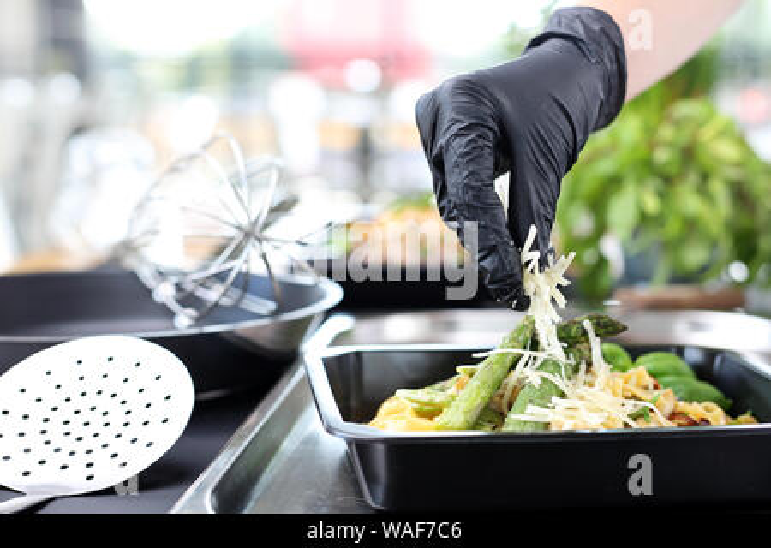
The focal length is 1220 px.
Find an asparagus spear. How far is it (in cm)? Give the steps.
Pixel: (485, 382)
Edge pixels: (448, 428), (531, 317)
Apparent span = sqrt((531 - 448)**2 + (428 - 317)**2) = 139 px
Real span ~ 6.6 cm
Depth = focal length * real span / apparent span = 1220 * 6.6 / 139 = 57.9 cm
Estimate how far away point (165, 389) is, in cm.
59.5
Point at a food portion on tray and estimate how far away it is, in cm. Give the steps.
Pixel: (561, 377)
Edge pixels: (379, 408), (749, 415)
Apparent span = sqrt((749 - 379)**2 + (415 - 408)**2) = 370 px
Real span ~ 18.4 cm
Depth = focal length * real span / apparent span = 1220 * 18.4 / 370 = 60.7 cm
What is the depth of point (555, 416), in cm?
56.2
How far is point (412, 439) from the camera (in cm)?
51.5
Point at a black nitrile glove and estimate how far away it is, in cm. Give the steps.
Pixel: (519, 136)
Edge pixels: (465, 242), (588, 9)
Apparent span = sqrt((588 - 465)**2 + (242 - 9)**2) = 263 px
Real span ~ 13.2 cm
Depth = focal length * real span / apparent span = 1220 * 13.2 / 263 = 61.2 cm
